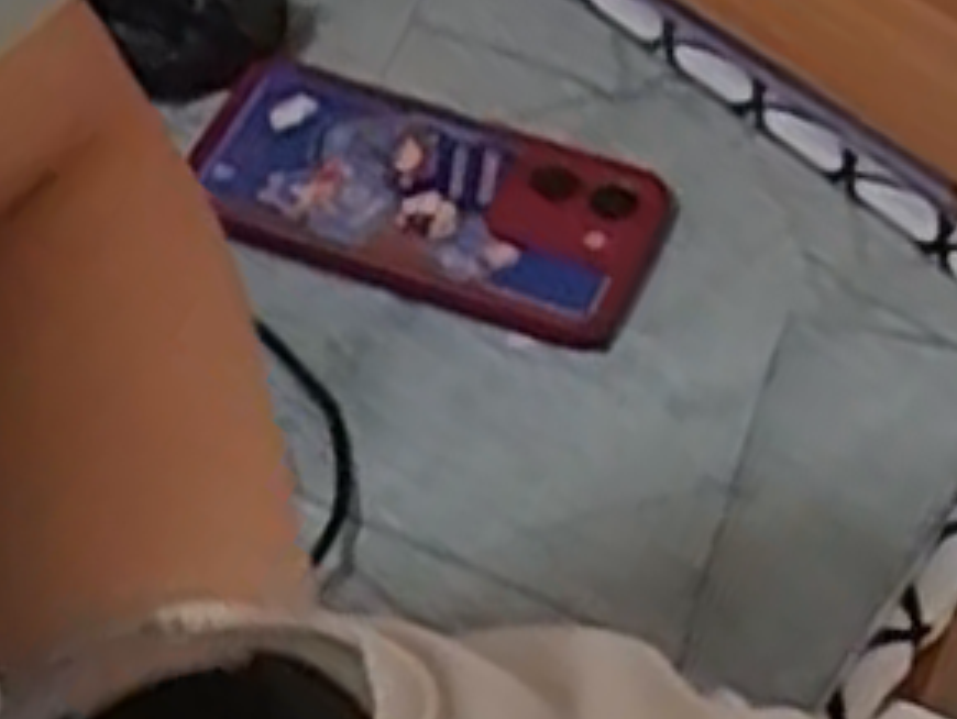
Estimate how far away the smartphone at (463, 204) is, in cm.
73.7
